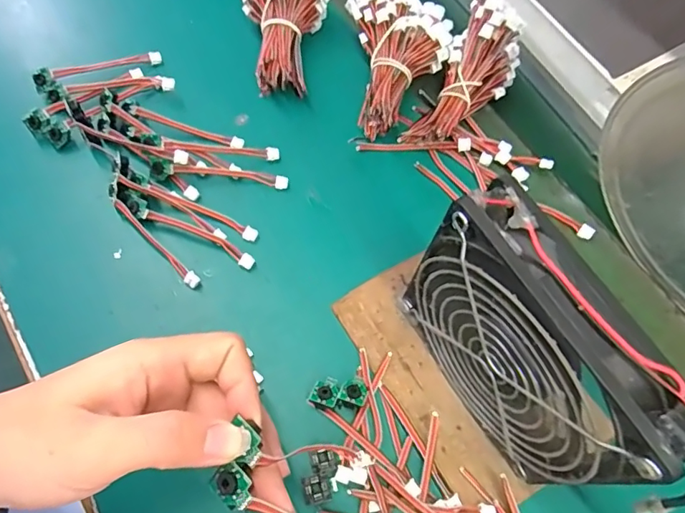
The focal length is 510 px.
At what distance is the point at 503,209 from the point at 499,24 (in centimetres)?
19.7

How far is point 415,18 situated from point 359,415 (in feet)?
0.854

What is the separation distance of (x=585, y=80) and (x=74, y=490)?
1.266 feet

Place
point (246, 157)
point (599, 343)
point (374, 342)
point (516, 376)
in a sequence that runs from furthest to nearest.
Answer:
1. point (246, 157)
2. point (374, 342)
3. point (516, 376)
4. point (599, 343)

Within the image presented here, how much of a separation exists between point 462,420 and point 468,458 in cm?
2.0

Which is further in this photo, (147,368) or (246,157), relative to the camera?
(246,157)

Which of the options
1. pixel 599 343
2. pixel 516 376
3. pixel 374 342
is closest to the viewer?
pixel 599 343

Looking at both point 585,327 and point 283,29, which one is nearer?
point 585,327

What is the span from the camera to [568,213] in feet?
1.141

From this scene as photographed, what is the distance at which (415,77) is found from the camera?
0.361 metres

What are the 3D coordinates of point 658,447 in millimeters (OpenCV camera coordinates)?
(101, 62, 167)

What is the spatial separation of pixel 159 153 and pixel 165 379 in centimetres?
18.1

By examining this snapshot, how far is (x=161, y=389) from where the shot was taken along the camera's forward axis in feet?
0.612

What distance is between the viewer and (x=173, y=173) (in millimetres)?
324

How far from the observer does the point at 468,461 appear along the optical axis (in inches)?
10.76

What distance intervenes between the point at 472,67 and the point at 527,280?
0.687 feet

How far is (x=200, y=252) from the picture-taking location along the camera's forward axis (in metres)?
0.320

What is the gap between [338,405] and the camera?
279mm

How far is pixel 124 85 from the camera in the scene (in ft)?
1.157

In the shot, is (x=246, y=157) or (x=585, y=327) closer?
(x=585, y=327)

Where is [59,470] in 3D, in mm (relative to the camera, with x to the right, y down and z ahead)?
(-95, 71, 159)

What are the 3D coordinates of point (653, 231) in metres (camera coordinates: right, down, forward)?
(0.182, -0.014, 0.314)

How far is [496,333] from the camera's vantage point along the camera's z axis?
0.221 meters
